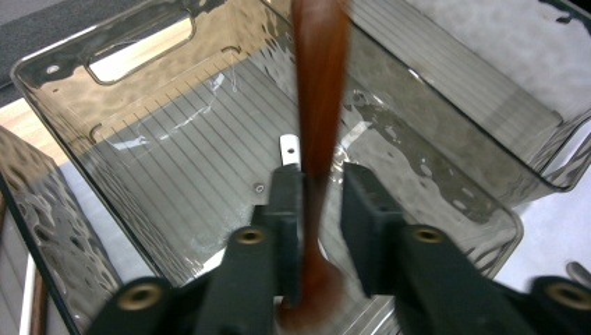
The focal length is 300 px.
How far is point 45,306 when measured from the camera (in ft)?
0.626

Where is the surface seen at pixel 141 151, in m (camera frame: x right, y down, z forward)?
(-0.121, -0.013, 0.237)

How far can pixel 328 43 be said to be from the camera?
0.080 meters

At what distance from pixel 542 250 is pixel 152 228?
29.3 cm

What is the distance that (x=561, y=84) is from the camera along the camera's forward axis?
26.7 cm

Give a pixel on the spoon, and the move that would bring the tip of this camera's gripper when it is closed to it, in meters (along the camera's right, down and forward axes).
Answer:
[317,126], offset (-0.004, -0.019, -0.030)

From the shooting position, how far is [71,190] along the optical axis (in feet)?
0.730

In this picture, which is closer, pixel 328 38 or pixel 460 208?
pixel 328 38

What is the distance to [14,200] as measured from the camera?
146 mm

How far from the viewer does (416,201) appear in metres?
0.224

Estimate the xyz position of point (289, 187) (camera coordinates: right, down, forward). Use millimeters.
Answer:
(-2, 6, 85)

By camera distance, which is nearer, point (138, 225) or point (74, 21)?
point (138, 225)

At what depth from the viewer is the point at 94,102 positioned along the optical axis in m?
0.224

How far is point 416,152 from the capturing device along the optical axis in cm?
18.7

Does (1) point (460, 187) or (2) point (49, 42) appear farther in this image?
(2) point (49, 42)

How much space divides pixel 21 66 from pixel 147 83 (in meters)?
0.081

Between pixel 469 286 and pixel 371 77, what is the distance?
0.192 meters

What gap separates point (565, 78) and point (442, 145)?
0.510 feet
